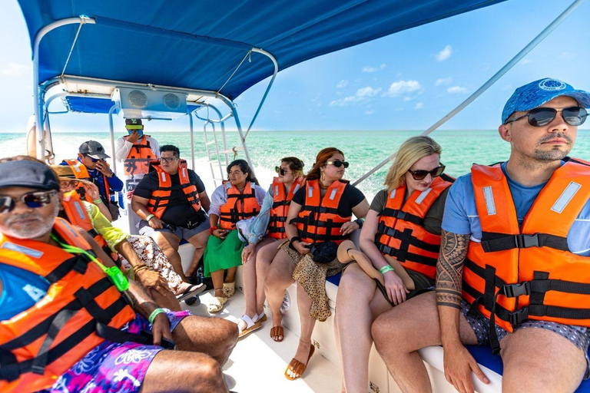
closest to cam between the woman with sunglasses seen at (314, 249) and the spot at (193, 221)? woman with sunglasses seen at (314, 249)
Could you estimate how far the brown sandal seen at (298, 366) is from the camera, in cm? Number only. 162.7
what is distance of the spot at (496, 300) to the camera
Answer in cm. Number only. 116.2
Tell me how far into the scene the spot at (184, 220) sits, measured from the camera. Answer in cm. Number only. 256.6
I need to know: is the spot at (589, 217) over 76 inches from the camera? Nope.
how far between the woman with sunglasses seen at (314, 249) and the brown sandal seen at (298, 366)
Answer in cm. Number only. 52.8
